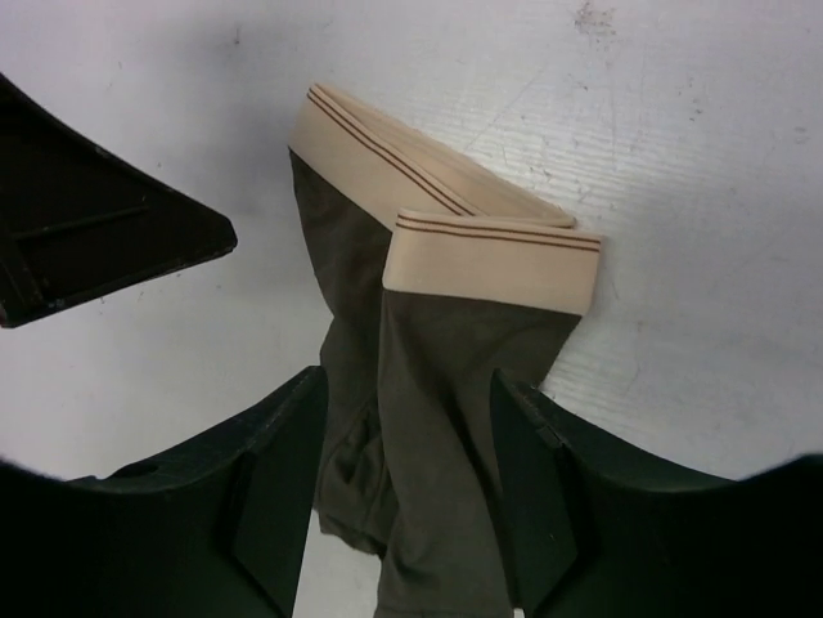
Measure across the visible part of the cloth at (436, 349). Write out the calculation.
Actual size ≈ 13.1 cm
Opposite edges: (320, 358), (565, 340)
Size in pixels = √((565 - 320)² + (358 - 340)²) = 246 px
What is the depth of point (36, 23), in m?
0.34
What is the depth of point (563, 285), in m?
0.22
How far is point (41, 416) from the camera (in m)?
0.42
